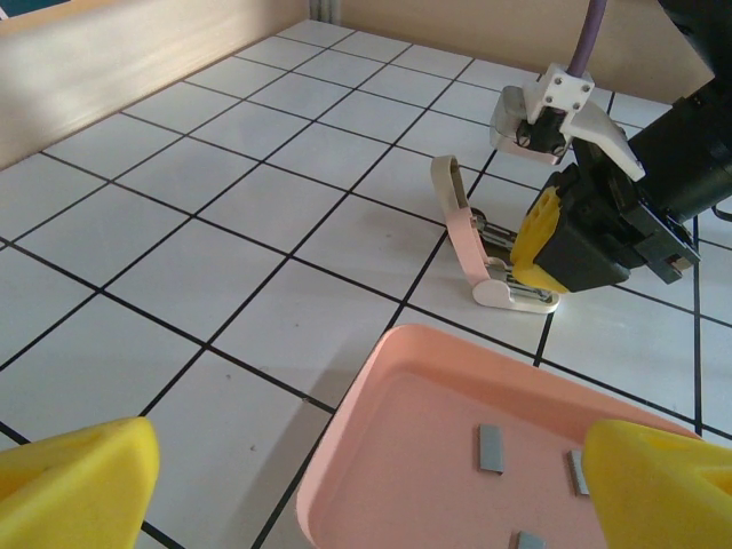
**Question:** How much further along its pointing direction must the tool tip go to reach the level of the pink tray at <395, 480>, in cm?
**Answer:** 10.1 cm

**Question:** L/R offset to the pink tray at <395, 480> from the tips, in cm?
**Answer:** 1.5 cm to the right

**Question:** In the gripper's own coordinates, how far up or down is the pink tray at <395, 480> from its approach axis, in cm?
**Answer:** 13.6 cm down

